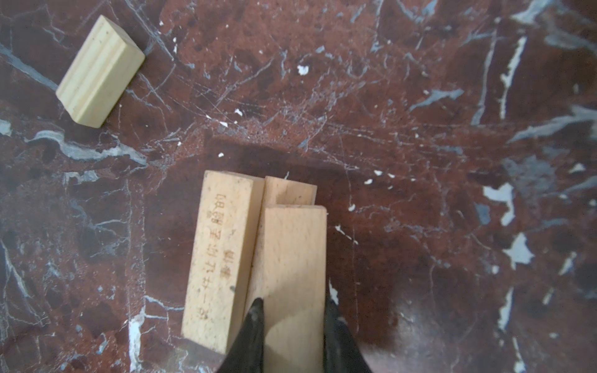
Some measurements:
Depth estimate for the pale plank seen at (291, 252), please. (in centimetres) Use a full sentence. From the viewpoint of this photo, the pale plank seen at (291, 252) is 8.4cm away.
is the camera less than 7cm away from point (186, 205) No.
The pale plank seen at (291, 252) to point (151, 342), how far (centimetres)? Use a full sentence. The pale plank seen at (291, 252) and point (151, 342) are 13.3cm apart.
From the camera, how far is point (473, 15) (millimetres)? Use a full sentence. The distance between the lens and point (473, 15) is 94mm.
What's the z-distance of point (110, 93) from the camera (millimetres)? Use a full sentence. Seen from the camera, point (110, 93) lies at a depth of 139mm.
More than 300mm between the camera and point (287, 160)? No.
